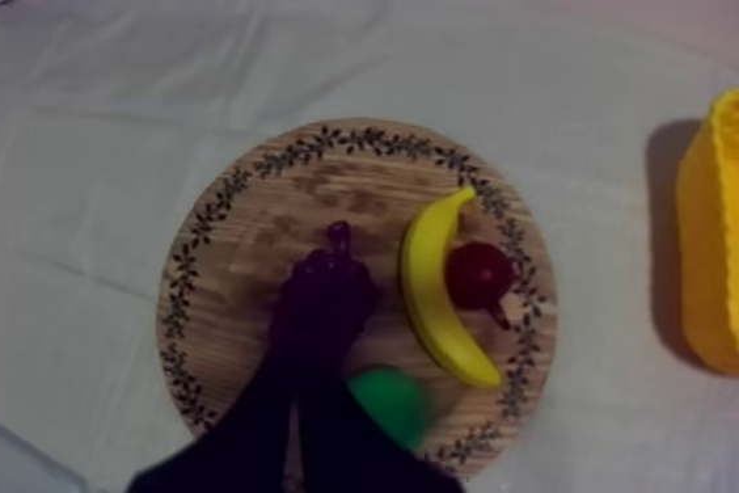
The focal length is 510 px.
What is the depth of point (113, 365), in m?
0.40
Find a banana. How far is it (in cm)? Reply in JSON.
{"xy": [447, 340], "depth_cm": 32.6}
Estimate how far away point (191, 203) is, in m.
0.43
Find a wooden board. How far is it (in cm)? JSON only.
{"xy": [355, 169], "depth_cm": 40.1}
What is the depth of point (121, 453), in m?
0.38
